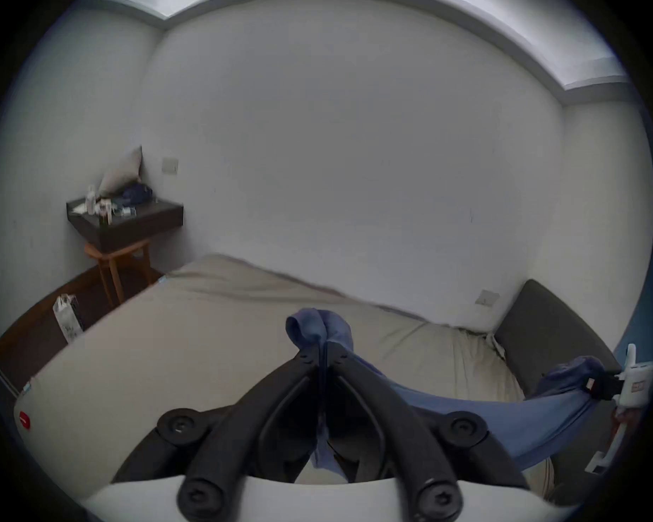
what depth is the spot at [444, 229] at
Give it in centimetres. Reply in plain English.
Approximately 89.3 centimetres.
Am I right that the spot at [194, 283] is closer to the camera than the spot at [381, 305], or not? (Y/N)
Y
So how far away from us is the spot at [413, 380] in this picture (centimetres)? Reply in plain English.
Somewhere near 64.3 centimetres.
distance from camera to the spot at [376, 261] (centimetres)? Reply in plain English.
Maybe 100.6 centimetres.
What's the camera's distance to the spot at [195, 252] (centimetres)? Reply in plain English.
Its depth is about 116.4 centimetres.
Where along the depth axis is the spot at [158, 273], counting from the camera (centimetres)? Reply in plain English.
It's about 131.6 centimetres away.
